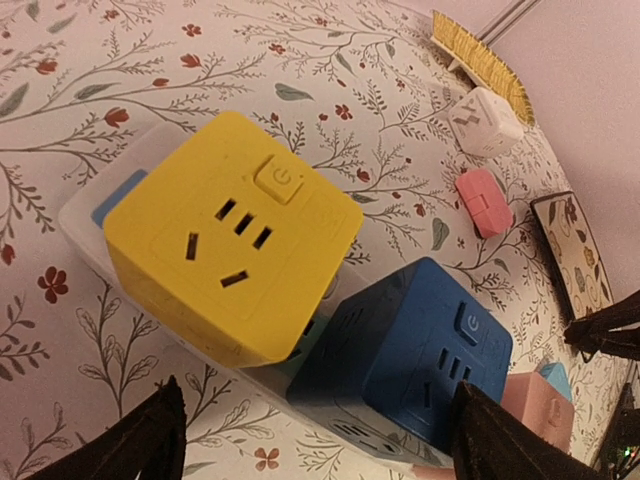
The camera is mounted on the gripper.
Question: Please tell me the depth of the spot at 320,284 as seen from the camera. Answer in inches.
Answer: 3.7 in.

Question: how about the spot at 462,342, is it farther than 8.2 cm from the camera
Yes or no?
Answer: Yes.

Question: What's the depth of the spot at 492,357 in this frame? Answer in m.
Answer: 0.109 m.

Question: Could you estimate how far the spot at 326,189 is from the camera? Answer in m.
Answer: 0.107 m.

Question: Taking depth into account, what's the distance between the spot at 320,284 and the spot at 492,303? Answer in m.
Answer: 0.233 m.

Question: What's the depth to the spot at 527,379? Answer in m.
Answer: 0.126 m.

